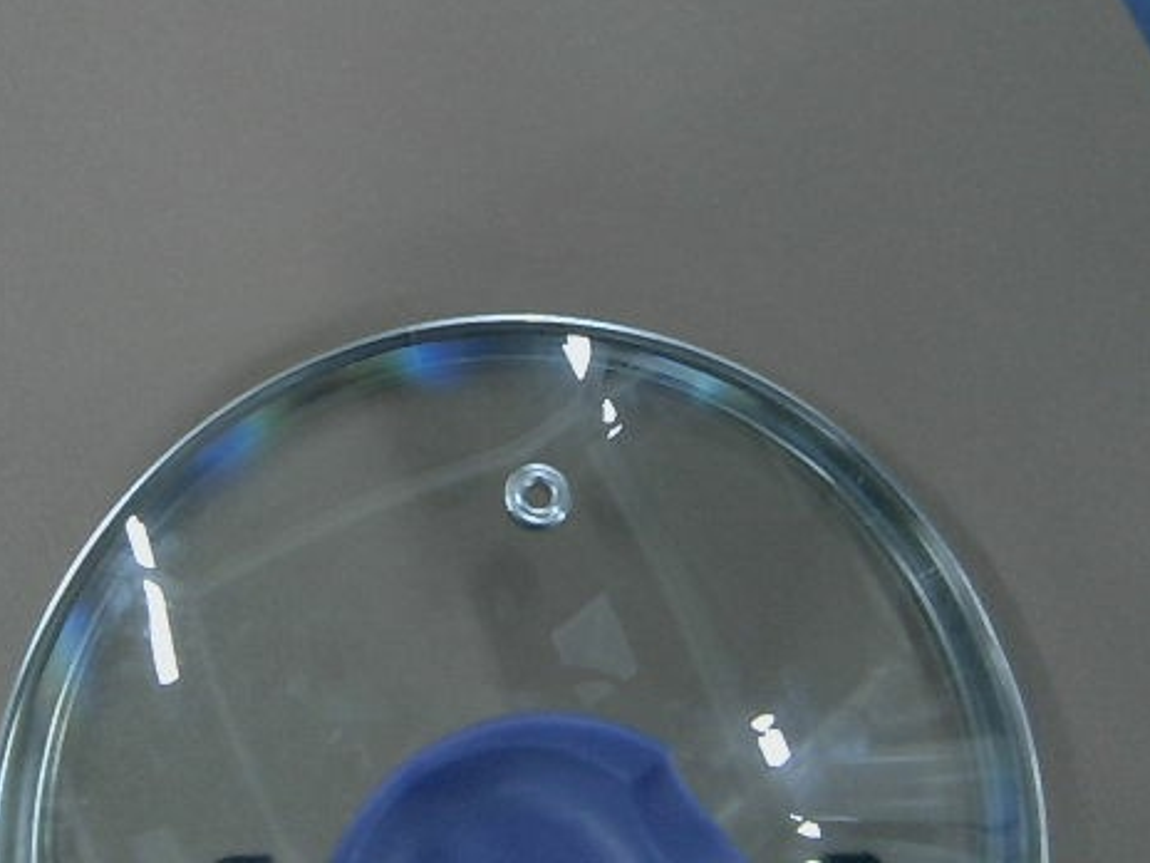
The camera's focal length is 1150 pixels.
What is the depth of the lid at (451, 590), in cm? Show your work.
Actual size ≈ 16.8 cm
Endpoints: (60, 590), (970, 590)
Apparent size = 970 − 60 = 910 px
Distance = focal length × actual size / apparent size = 1150 × 16.8 / 910 = 21.2 cm
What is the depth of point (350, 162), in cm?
22.1
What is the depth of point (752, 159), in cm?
22.5
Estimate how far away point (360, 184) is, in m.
0.221
